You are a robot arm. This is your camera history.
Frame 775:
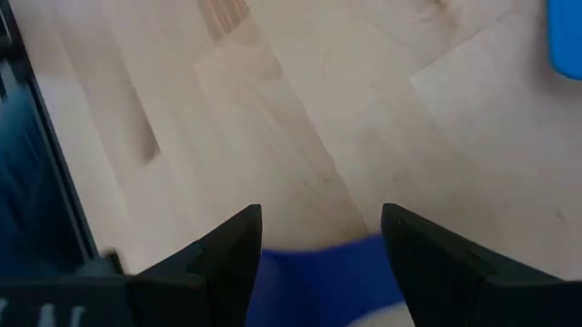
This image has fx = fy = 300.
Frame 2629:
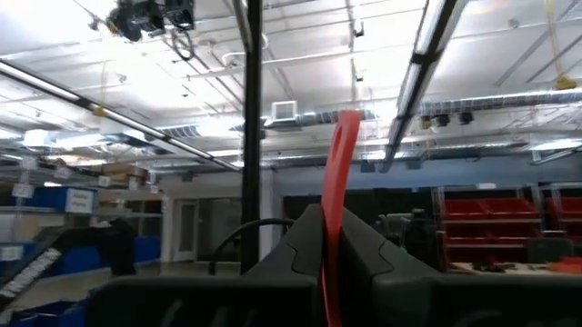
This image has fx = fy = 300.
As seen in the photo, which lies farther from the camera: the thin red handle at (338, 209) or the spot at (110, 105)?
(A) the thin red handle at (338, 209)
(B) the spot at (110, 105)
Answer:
(B) the spot at (110, 105)
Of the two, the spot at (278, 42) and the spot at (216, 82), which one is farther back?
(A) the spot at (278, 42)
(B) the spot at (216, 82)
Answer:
(B) the spot at (216, 82)
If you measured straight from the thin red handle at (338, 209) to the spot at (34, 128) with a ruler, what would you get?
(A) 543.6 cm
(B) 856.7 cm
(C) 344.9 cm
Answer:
(A) 543.6 cm
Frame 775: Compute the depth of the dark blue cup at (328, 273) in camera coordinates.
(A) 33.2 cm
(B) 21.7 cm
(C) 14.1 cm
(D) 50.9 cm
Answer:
(C) 14.1 cm
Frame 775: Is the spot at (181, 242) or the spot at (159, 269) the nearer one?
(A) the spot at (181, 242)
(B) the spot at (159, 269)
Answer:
(B) the spot at (159, 269)
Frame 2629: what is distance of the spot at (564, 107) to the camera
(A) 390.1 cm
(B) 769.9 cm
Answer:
(A) 390.1 cm
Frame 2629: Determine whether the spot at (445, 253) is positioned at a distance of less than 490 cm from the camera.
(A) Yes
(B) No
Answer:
(A) Yes
